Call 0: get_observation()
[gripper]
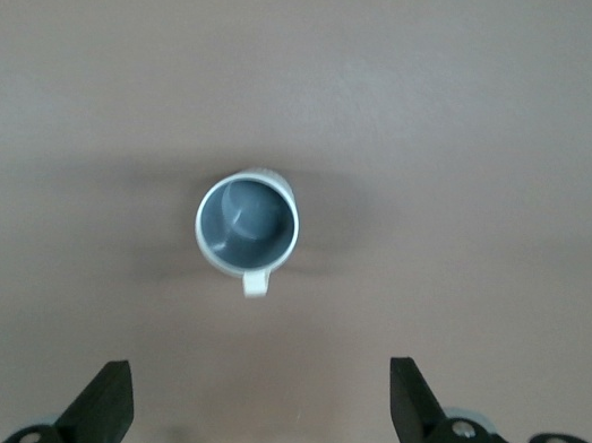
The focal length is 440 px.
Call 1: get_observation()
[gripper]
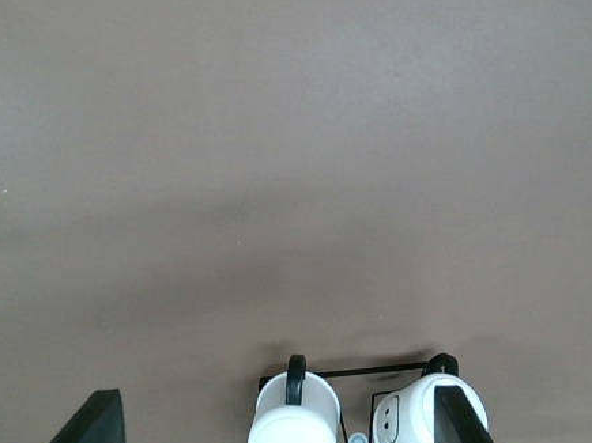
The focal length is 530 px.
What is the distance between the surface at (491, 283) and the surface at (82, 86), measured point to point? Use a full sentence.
Measured in 3D, the distance from the surface at (491, 283) to the surface at (82, 86) is 531 millimeters.
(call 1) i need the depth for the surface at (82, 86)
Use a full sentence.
The surface at (82, 86) sits 606 millimeters from the camera.
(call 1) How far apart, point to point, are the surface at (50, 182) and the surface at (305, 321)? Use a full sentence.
A string stretched from the surface at (50, 182) to the surface at (305, 321) would measure 346 millimeters.
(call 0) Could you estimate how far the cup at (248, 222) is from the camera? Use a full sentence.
The camera sees the cup at (248, 222) at a depth of 435 millimeters.
